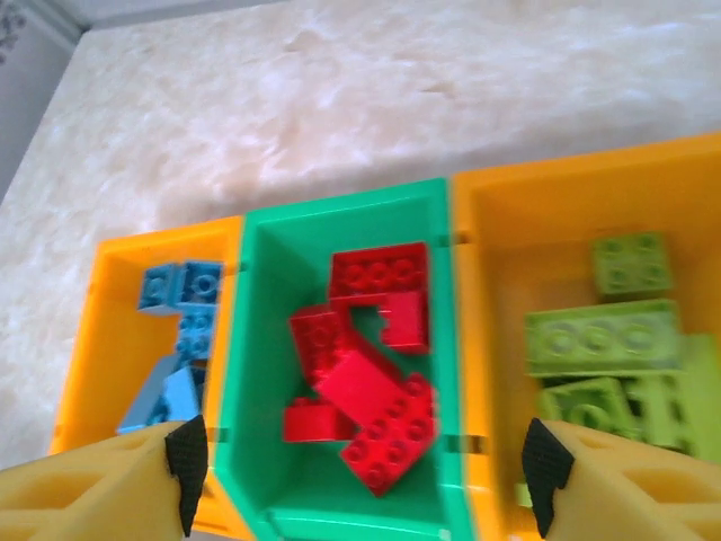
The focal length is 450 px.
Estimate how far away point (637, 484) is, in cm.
6.9
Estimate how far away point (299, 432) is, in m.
0.252
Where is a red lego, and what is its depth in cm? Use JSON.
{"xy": [391, 444], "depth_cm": 24.1}
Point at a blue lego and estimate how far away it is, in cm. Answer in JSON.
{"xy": [159, 292], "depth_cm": 30.7}
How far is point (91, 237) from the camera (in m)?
0.437
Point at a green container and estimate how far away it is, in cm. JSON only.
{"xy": [294, 490], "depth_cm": 25.6}
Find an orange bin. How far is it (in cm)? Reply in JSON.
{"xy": [530, 219], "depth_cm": 22.7}
